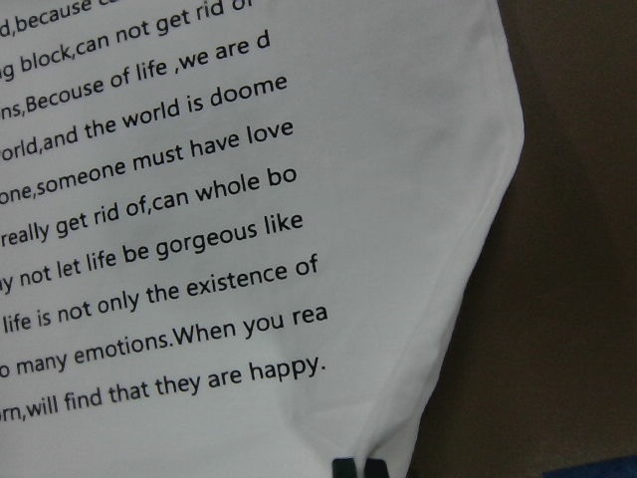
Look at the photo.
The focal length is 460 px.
The z-distance from the camera to the spot at (x=330, y=416) is 8.4 inches.
In the real scene, the spot at (x=471, y=423) and the spot at (x=497, y=71) are separated by 6.2 inches, point to point.
In camera coordinates, the spot at (x=309, y=409) has a depth of 8.4 inches.
